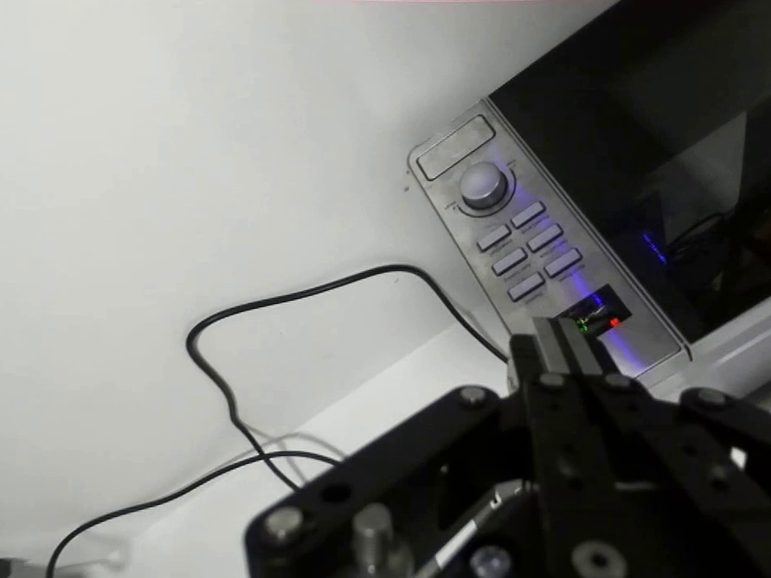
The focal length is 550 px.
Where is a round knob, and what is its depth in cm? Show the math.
Location: (483, 179)
Endpoints: (483, 162), (483, 209)
Size in pixels = 209 - 162 = 47 px
True size: about 3.2 cm
Distance = focal length * true size / size in pixels = 550 * 3.2 / 47 = 37.4 cm
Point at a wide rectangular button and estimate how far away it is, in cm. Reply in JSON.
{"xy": [515, 256], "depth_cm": 35.0}
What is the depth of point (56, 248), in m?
0.374
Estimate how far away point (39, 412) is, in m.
0.493
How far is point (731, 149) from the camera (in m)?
0.322
